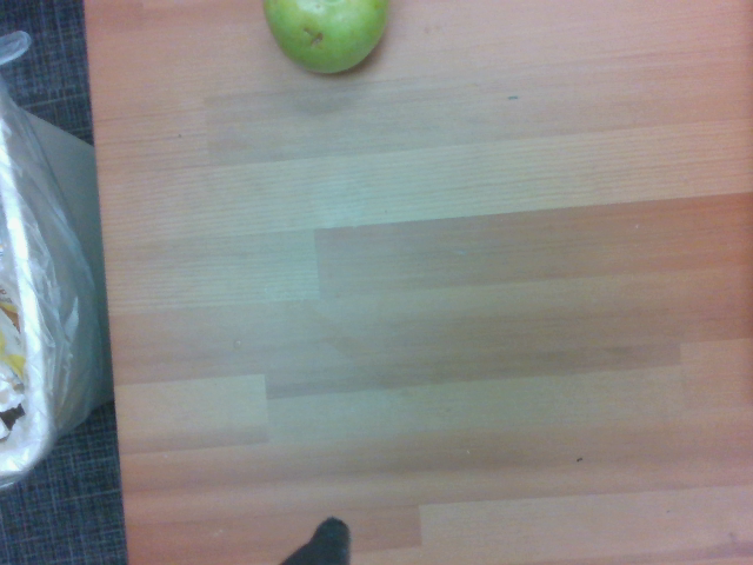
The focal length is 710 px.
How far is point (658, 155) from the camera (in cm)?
44.2
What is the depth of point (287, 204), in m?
0.45
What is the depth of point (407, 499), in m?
0.45
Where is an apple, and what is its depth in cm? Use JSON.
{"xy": [327, 35], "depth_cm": 39.9}
